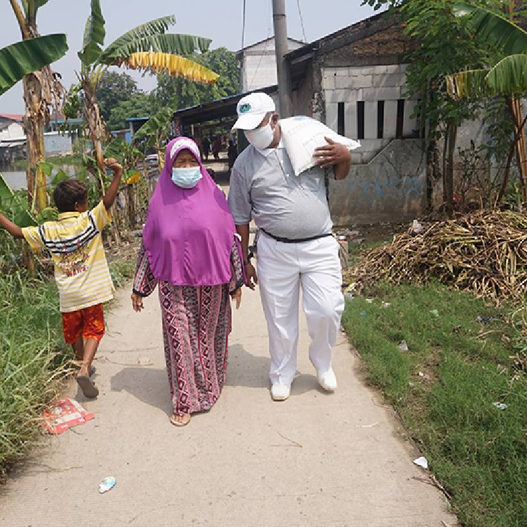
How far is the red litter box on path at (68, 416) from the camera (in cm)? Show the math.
Edges: (43, 426), (84, 407)
Real span ~ 30.5 cm
Span in the image = sqrt((84 - 43)**2 + (426 - 407)**2) = 45 px
Focal length ~ 530 px
Depth = focal length * real span / span in the image = 530 * 30.5 / 45 = 359.2 cm
